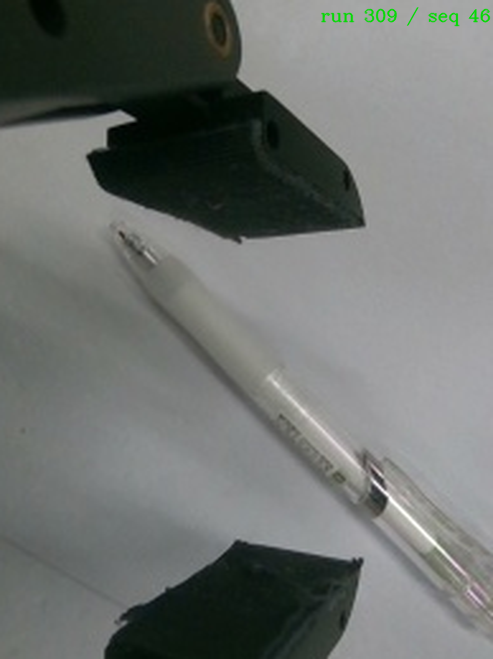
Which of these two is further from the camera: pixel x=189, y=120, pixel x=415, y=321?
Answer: pixel x=415, y=321
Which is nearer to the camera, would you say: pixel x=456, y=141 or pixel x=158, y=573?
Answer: pixel x=158, y=573
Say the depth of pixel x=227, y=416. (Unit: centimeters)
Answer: 14.0
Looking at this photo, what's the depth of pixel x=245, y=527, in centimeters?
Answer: 13.5
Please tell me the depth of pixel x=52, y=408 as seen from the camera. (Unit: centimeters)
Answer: 13.6
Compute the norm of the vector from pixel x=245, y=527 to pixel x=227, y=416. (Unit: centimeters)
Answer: 2.8
